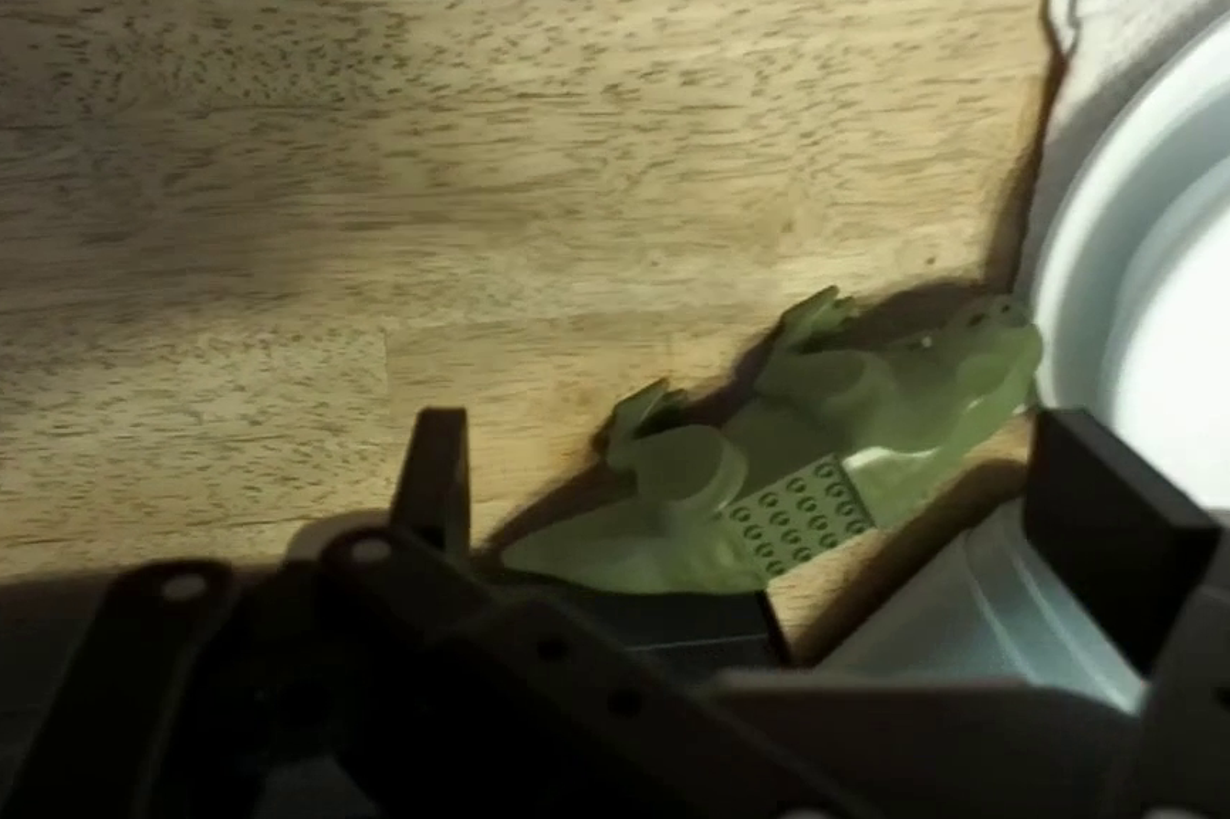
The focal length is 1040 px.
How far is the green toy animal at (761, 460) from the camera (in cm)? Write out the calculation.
True size ~ 15.1 cm
Edge pixels: (553, 575), (1026, 315)
Size in pixels = sqrt((1026 - 553)**2 + (575 - 315)**2) = 540 px
Distance from the camera = focal length * true size / size in pixels = 1040 * 15.1 / 540 = 29.1 cm
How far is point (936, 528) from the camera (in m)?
0.366
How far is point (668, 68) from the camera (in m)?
0.261
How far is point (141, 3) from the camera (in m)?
0.231
